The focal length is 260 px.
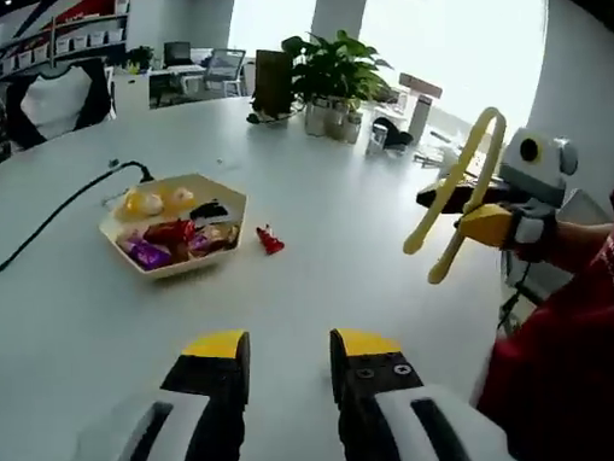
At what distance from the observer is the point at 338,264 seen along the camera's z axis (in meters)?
0.345

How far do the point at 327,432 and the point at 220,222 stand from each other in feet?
0.928

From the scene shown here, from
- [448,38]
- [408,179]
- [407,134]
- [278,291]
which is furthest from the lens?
[448,38]

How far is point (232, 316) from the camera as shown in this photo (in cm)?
25.1

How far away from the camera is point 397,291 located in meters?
0.325

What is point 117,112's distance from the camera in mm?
1776

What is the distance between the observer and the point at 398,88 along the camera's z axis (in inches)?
62.79

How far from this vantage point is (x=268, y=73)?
808 mm

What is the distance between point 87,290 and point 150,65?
9.582 ft

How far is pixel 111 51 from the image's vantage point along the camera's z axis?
2.403 metres

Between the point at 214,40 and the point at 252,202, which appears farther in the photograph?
the point at 214,40

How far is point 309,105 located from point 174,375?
82.1cm

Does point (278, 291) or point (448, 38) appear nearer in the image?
point (278, 291)

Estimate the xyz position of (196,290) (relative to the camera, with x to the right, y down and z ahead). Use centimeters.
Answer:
(-12.6, 6.9, 26.5)

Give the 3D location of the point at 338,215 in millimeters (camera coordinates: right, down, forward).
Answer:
(55, -26, 440)

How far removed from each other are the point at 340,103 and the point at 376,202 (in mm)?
398

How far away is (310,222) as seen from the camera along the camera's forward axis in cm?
40.7

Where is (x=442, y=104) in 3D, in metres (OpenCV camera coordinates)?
(1.227, -1.100, 1.830)

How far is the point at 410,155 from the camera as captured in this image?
843 millimetres

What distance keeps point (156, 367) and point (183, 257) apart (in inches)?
5.33

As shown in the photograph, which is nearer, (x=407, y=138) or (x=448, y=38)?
(x=407, y=138)

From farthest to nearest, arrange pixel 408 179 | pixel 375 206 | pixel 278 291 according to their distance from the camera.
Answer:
pixel 408 179, pixel 375 206, pixel 278 291

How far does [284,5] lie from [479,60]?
7.817ft
